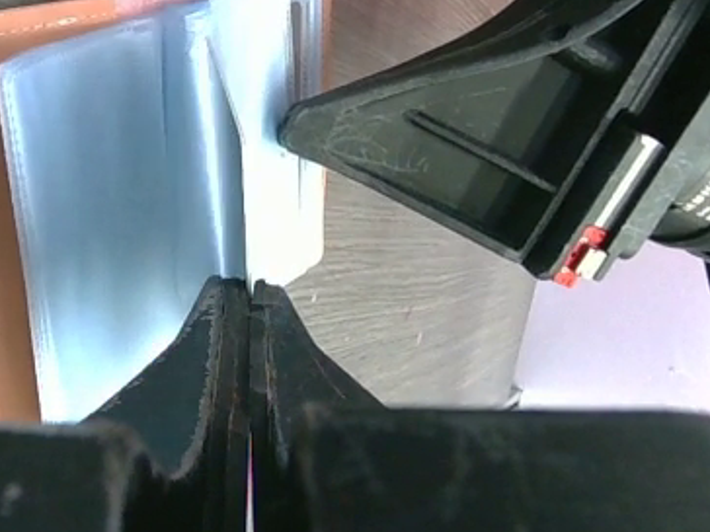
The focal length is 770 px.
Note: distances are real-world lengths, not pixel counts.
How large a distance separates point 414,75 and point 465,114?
0.064 ft

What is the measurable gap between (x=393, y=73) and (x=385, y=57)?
3.63 inches

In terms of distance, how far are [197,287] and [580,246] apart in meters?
0.109

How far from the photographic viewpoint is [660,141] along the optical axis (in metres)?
0.223

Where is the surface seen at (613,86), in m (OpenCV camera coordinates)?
(0.071, -0.050, 0.219)

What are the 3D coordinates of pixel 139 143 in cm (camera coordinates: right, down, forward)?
(-5.1, -2.9, 17.4)

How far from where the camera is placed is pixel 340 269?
1.051 feet

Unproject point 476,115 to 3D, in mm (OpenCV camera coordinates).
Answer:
(35, -44, 224)

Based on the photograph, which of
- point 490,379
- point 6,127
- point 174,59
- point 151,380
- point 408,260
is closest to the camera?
point 151,380

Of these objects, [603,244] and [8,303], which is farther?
[603,244]

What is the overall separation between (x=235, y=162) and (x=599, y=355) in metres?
0.655

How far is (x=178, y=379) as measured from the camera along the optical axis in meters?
0.094

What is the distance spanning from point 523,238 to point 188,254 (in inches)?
3.89

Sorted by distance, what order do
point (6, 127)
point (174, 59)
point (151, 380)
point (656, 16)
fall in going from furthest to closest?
1. point (656, 16)
2. point (174, 59)
3. point (6, 127)
4. point (151, 380)

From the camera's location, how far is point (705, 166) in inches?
9.21

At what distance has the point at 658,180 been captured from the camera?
22.1 centimetres

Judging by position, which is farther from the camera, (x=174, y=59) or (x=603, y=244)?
(x=603, y=244)

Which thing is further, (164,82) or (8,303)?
(164,82)

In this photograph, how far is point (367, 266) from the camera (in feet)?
1.149

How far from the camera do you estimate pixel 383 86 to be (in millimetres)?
213

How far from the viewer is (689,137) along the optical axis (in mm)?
217

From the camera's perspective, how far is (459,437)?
1.38 inches

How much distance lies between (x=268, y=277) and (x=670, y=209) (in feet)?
0.410
